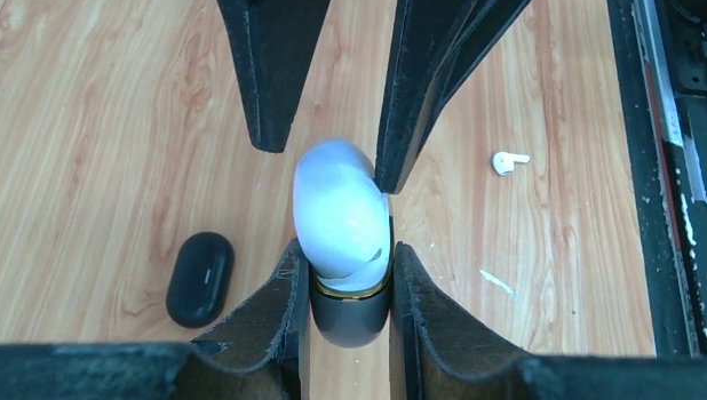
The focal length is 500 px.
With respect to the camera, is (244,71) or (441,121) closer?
(244,71)

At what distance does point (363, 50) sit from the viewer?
43.8 cm

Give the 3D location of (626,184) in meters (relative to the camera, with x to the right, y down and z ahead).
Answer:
(0.219, -0.012, 0.392)

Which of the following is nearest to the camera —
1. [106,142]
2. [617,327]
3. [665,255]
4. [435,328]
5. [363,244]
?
[435,328]

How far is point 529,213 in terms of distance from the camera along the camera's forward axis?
15.03 inches

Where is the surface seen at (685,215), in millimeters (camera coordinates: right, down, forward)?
(263, 12, 384)

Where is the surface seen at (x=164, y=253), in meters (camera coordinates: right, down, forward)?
(-0.139, 0.039, 0.365)

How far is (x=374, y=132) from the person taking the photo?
40.8 cm

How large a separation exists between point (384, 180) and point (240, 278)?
0.25 meters

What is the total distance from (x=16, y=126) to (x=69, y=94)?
1.87 inches

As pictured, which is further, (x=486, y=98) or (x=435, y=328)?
(x=486, y=98)

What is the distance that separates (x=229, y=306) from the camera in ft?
1.15

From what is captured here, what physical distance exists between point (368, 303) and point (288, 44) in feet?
0.23

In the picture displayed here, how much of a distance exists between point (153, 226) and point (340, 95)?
0.18 meters

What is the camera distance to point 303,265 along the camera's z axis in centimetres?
12.1

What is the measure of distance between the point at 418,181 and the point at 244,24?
0.29 meters

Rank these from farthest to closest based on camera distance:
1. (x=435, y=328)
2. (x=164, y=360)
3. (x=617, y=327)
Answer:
(x=617, y=327) > (x=435, y=328) > (x=164, y=360)

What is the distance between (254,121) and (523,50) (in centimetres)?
37.3

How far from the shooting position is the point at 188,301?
329 mm

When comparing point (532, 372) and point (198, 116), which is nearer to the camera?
point (532, 372)

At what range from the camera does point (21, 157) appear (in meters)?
0.39

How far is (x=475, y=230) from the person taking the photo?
376mm

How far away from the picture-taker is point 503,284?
360 millimetres
